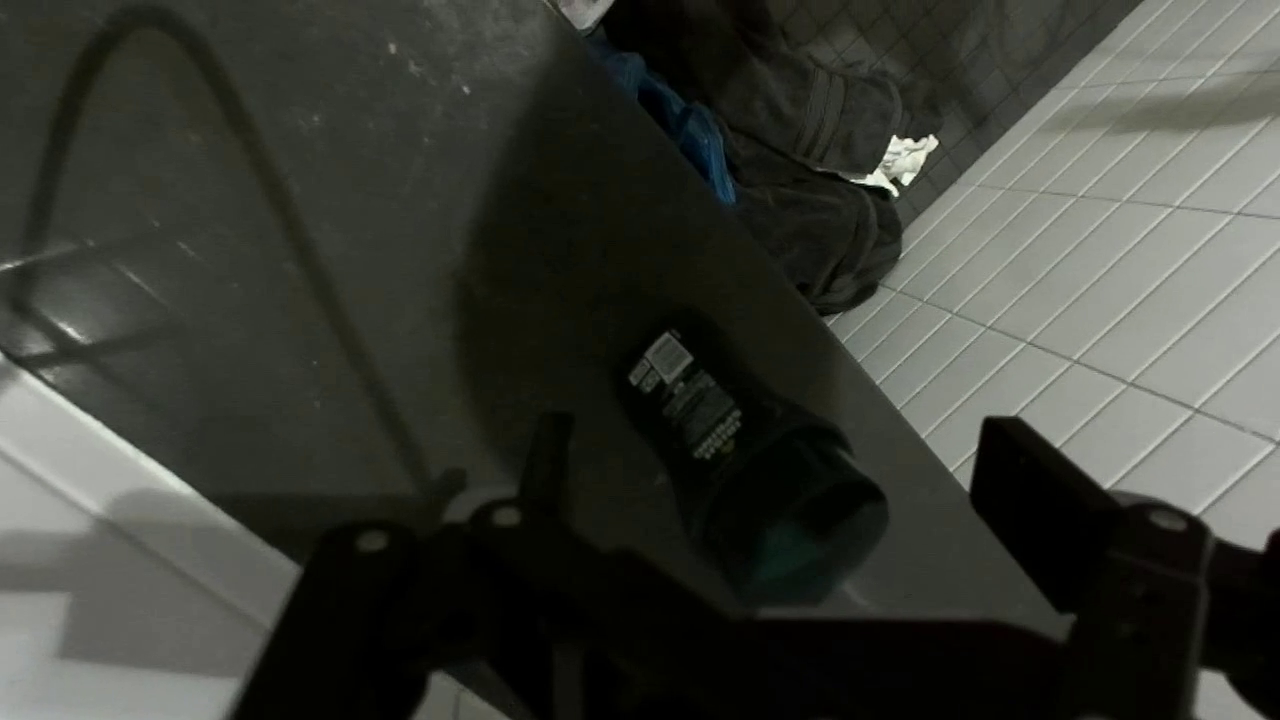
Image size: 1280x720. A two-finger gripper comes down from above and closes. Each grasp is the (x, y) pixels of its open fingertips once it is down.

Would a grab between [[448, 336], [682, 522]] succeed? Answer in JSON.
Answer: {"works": false, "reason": "finger_hits_object"}

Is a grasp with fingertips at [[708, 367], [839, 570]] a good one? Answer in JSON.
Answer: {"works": true}

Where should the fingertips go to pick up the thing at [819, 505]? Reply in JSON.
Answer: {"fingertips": [[689, 568], [835, 392]]}

